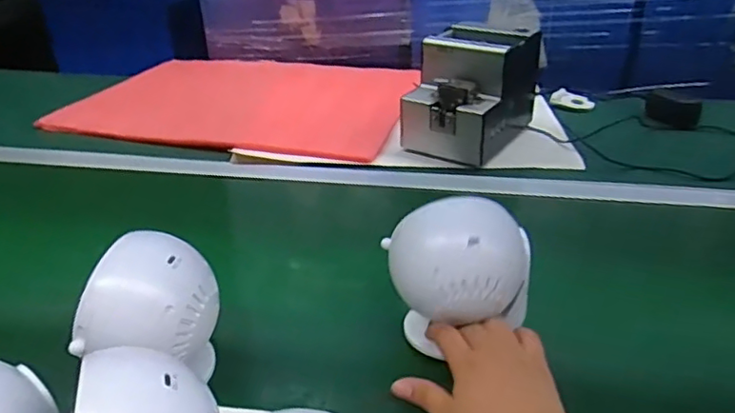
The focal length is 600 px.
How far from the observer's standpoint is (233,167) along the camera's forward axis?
0.81 meters

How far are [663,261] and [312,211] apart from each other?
2.714ft

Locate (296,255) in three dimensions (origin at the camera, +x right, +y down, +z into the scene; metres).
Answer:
(-0.171, 0.118, 1.441)

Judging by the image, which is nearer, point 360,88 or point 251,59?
point 360,88

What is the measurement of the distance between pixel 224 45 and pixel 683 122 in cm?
85.9

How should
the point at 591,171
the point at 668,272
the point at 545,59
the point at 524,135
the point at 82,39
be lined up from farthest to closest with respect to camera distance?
the point at 82,39 > the point at 668,272 > the point at 545,59 > the point at 524,135 > the point at 591,171

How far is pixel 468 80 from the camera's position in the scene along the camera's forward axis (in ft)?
2.62

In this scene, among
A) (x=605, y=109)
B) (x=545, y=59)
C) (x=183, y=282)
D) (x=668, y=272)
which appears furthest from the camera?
(x=668, y=272)

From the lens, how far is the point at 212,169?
2.647 ft

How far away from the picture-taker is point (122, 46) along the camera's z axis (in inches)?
91.79

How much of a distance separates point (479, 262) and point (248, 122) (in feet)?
1.96

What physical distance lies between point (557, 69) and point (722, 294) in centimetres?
58.7

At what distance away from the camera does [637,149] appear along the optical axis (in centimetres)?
87.5

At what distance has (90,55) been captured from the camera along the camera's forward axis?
228.5 cm

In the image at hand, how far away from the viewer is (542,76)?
1154 mm

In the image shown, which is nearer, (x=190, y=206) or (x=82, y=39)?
(x=190, y=206)

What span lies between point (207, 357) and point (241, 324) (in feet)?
3.43

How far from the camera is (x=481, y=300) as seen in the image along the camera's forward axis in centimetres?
45.2

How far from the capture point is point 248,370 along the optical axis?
58.75 inches

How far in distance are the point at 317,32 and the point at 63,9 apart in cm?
154.8

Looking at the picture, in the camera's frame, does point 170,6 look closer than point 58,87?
No

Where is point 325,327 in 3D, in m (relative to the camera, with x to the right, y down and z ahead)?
(-0.103, 0.295, 1.453)

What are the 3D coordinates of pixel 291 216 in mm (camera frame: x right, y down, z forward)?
(-181, 24, 1427)
